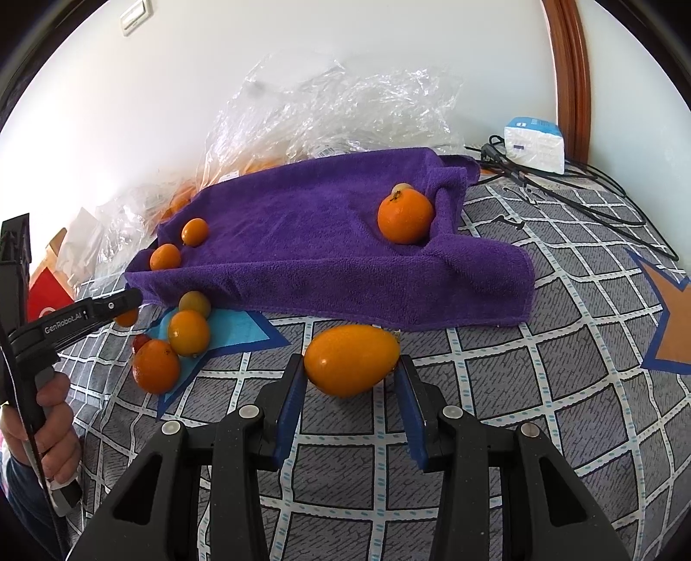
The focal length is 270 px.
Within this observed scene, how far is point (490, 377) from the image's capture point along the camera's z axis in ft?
0.380

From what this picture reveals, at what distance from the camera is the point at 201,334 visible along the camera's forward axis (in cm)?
16.3

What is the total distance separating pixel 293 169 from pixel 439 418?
12.89 inches

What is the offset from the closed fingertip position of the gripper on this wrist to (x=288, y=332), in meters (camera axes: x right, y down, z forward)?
(-0.041, -0.012, 0.039)

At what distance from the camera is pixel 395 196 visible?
0.177 m

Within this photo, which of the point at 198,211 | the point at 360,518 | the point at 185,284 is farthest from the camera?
the point at 198,211

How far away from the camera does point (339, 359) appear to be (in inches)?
4.03

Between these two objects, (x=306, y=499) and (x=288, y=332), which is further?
(x=288, y=332)

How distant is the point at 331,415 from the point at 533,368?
0.107m

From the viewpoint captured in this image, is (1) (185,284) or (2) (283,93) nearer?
(1) (185,284)

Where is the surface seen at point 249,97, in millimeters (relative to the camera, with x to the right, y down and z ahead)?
(-153, -298, 301)

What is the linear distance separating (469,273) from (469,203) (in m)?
0.134

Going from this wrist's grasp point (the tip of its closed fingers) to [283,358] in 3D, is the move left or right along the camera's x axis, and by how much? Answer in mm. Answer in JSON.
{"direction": "left", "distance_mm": 42}

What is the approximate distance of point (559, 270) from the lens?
0.135 m

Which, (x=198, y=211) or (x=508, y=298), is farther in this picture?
(x=198, y=211)

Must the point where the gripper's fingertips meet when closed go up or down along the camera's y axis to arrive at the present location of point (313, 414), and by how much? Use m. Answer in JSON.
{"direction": "down", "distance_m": 0.025}

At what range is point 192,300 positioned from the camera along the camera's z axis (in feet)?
0.593

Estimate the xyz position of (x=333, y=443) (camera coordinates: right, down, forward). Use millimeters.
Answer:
(-8, 71, 112)

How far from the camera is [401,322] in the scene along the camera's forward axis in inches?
5.86

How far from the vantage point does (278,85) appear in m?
0.342

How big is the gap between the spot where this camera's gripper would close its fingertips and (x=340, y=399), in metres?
0.018

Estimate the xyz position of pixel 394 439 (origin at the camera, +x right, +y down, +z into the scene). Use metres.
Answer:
(0.020, 0.067, 0.108)

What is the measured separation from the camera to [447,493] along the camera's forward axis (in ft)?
0.155

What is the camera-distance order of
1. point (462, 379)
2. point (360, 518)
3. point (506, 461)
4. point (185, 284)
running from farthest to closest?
point (185, 284)
point (462, 379)
point (360, 518)
point (506, 461)

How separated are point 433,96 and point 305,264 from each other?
0.328 metres

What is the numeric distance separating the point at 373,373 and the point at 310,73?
0.465 m

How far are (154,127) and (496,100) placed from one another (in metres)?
0.690
